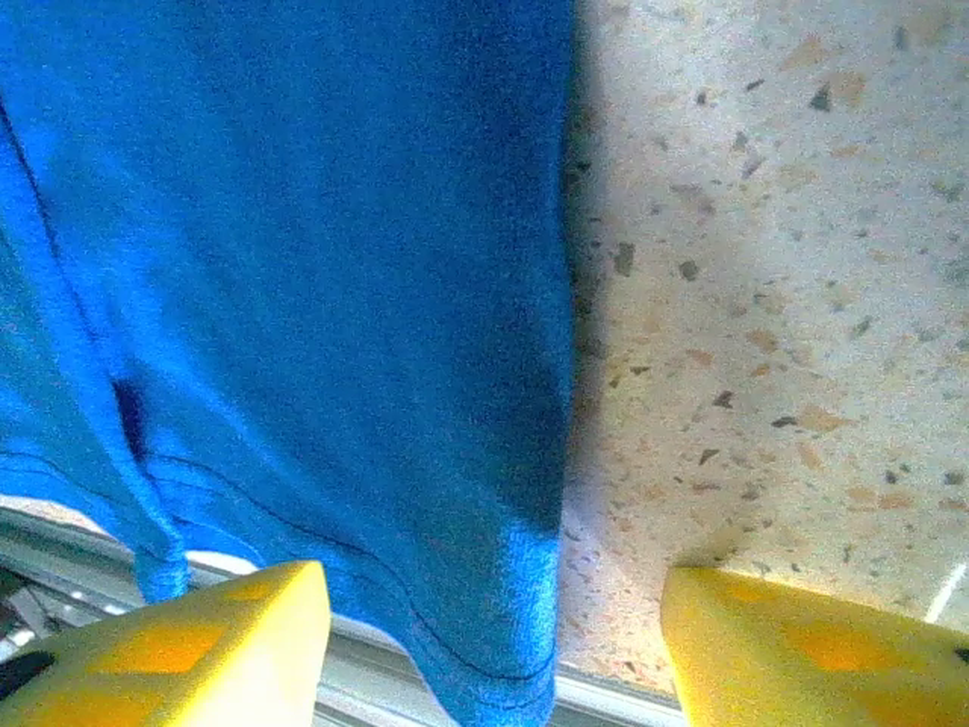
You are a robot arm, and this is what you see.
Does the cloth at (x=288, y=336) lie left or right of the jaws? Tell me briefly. Relative to the end effector, the cloth at (x=288, y=336) falls on the left.
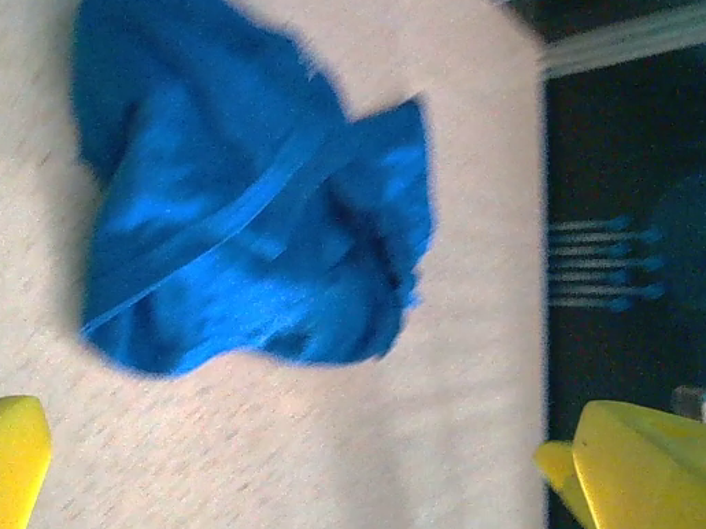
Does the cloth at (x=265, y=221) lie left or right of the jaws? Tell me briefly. Relative to the end effector, the cloth at (x=265, y=221) falls on the left.
